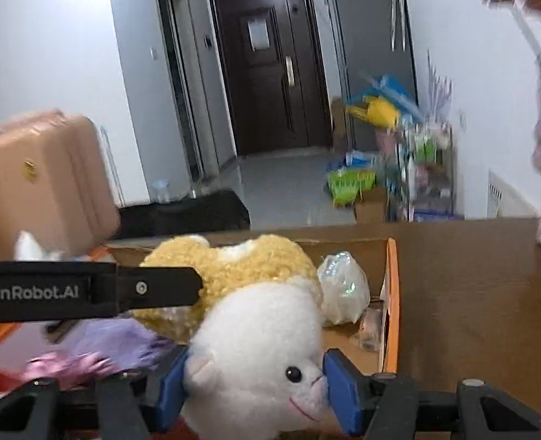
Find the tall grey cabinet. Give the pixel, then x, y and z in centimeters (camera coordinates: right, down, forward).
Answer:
(372, 30), at (73.0, -136.5, 262.4)

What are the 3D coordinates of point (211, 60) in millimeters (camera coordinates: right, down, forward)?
(-651, -1807, 4314)

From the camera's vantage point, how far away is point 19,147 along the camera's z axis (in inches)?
19.29

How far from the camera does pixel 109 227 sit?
0.626 meters

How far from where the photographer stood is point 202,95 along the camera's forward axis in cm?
403.8

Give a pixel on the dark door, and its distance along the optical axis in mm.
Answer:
(260, 36), 4366 mm

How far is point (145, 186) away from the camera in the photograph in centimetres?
283.8

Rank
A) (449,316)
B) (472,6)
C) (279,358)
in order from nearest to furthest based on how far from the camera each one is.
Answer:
(279,358), (449,316), (472,6)

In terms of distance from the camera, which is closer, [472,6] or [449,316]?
[449,316]

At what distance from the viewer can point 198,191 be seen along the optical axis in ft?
11.846

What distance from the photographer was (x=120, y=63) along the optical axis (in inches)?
99.92

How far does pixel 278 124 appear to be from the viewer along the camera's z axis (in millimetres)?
4714

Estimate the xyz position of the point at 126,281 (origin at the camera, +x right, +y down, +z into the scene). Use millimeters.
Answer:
(-56, 23, 150)

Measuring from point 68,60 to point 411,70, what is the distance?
97.36 inches

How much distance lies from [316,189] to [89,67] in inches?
79.31

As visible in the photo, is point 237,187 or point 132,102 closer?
point 132,102

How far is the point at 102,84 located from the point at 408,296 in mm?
2770

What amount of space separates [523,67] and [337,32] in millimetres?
1996

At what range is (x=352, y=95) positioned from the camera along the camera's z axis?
282.8 centimetres
